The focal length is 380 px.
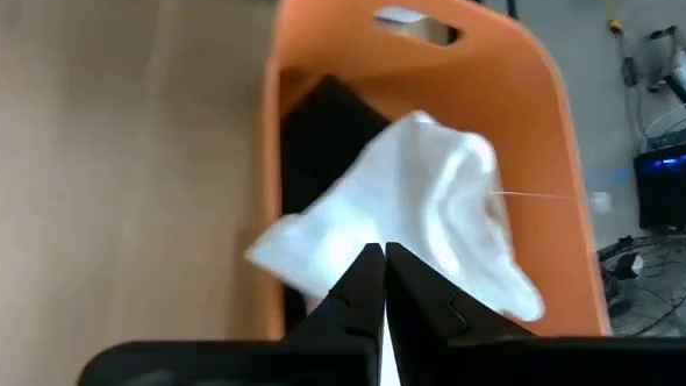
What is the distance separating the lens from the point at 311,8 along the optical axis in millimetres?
138

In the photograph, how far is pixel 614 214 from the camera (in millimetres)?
1990

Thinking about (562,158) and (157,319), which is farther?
(562,158)

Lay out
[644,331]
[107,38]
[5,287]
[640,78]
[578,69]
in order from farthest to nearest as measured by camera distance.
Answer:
[640,78] > [578,69] > [644,331] > [107,38] > [5,287]

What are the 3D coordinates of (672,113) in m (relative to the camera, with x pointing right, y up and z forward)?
(2.333, 0.564, 2.575)

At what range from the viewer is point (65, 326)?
5.44 inches

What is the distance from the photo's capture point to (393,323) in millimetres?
87

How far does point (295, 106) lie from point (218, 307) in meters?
0.094

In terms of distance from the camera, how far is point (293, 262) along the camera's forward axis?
123 millimetres

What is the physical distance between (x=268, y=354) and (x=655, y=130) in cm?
319.8

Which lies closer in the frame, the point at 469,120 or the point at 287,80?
the point at 287,80

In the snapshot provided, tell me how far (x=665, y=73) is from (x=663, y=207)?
43.29 inches

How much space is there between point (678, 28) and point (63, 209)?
4225mm

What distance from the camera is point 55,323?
0.449 ft

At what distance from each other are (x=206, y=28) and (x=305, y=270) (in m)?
0.136

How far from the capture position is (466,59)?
194 mm

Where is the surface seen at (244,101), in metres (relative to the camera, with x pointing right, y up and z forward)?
(-0.049, 0.046, 0.189)

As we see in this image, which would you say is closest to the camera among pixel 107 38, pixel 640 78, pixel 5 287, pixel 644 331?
pixel 5 287

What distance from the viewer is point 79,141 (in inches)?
5.98

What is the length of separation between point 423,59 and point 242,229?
125 millimetres

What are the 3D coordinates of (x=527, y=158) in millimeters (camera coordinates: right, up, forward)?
(97, 18, 194)

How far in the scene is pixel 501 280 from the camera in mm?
147

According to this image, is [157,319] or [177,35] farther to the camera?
[177,35]
